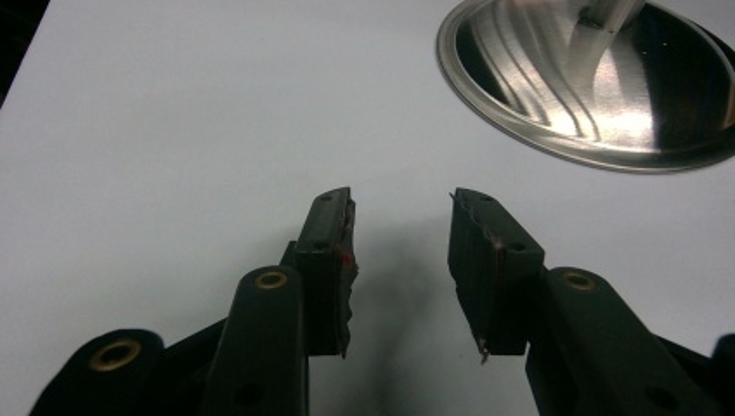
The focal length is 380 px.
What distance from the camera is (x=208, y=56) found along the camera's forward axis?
0.611ft

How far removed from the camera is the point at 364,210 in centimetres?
13.4

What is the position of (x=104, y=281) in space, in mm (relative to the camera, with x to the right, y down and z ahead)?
(-83, 23, 118)

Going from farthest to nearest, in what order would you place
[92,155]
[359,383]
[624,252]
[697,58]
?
1. [697,58]
2. [92,155]
3. [624,252]
4. [359,383]

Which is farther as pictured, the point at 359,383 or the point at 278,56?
the point at 278,56

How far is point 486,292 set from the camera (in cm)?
6.8

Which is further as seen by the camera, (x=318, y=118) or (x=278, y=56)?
(x=278, y=56)

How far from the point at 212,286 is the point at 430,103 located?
0.379ft

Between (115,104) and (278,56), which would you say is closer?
(115,104)

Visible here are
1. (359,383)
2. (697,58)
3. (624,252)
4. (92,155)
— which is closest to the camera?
(359,383)

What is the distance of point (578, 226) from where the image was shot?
130 mm

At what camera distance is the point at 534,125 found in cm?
15.5

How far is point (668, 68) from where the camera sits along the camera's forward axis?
0.173 meters

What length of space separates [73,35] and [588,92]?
0.256 meters

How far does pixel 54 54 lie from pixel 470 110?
0.204 m

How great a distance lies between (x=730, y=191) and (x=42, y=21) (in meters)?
0.331

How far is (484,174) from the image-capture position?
14.3 cm

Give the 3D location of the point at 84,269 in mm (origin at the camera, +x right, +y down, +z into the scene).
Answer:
(-91, 20, 120)

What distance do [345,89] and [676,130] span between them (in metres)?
0.140

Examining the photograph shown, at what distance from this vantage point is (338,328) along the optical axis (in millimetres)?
68

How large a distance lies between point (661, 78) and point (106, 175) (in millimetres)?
239

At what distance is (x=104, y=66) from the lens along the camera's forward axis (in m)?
0.180

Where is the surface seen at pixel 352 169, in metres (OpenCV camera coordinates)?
(-0.006, -0.015, 0.145)
